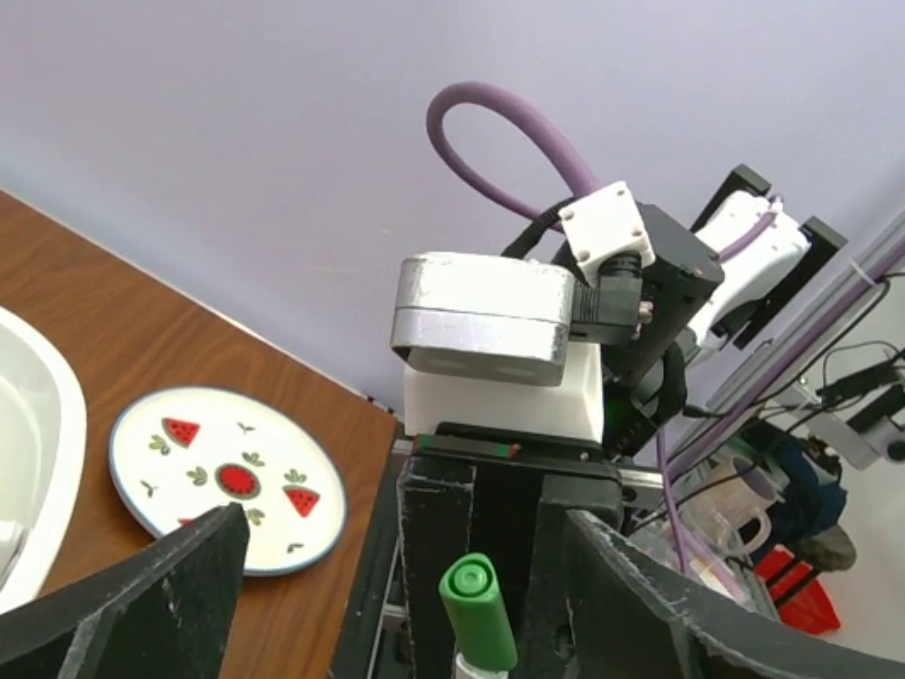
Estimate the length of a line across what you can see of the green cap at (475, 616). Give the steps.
Real size ≈ 1.2 cm
Opposite edges: (451, 624), (503, 608)
Apparent size = √((503 - 451)² + (624 - 608)²) = 54 px
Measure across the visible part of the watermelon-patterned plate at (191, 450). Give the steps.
Real size ≈ 20.6 cm
Opposite edges: (114, 429), (343, 526)
Apparent size = √((343 - 114)² + (526 - 429)²) = 249 px
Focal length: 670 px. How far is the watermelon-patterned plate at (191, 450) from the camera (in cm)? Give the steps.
Distance from the camera = focal length · real size / apparent size = 670 · 20.6 / 249 = 55.4 cm
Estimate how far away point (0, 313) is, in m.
0.35
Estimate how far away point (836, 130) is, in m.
0.65
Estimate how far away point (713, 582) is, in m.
0.89
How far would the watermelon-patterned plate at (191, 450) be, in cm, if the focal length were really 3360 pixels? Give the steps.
Distance from the camera = focal length · real size / apparent size = 3360 · 20.6 / 249 = 278.0 cm
